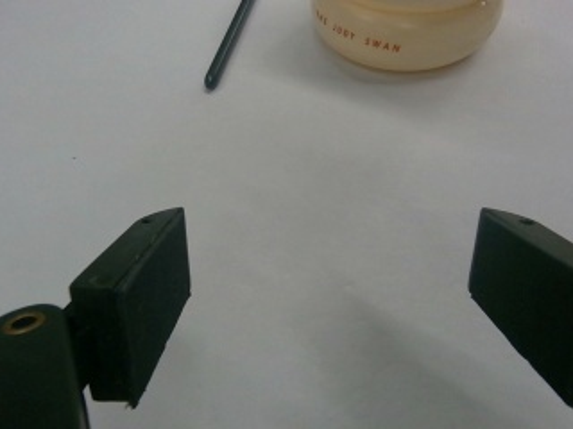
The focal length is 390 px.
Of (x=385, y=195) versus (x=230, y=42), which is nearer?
(x=385, y=195)

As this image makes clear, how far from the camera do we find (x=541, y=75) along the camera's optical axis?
0.660 ft

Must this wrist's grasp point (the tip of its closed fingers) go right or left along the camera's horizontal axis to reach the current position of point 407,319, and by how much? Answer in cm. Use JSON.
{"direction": "right", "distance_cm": 3.2}

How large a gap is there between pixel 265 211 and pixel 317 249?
28mm

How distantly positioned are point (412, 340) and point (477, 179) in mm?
79

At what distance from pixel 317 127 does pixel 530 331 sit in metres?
0.136

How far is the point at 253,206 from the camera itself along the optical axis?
168 millimetres

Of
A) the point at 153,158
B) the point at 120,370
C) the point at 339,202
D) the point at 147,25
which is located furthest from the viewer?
the point at 147,25

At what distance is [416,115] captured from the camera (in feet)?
0.627

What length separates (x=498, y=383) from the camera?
0.407ft

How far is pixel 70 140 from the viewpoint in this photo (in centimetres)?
20.0

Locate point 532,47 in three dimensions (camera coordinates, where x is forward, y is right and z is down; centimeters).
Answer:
(21.4, 13.8, -9.4)

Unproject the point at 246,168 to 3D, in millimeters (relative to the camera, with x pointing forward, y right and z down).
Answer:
(180, -18, -21)

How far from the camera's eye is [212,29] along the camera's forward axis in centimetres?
24.7

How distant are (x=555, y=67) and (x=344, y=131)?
12.4 cm

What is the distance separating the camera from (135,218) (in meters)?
0.169

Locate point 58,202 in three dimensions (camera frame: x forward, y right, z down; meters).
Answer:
(0.177, -0.103, -0.005)

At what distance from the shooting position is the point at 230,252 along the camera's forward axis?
0.156 m

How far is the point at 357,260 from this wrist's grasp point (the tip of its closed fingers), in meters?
0.044

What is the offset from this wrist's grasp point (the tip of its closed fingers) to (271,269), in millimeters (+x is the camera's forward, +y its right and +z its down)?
(39, -17, 15)

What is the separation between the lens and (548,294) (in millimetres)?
73

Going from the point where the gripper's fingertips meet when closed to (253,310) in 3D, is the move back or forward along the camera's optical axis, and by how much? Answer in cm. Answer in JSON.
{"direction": "forward", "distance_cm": 3.1}

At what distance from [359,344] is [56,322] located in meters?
0.098

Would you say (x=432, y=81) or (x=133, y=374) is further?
(x=432, y=81)

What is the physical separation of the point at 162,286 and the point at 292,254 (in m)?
0.078

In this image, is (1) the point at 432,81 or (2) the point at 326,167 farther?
(1) the point at 432,81

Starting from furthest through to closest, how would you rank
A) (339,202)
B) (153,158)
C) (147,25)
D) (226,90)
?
(147,25) > (226,90) > (153,158) > (339,202)
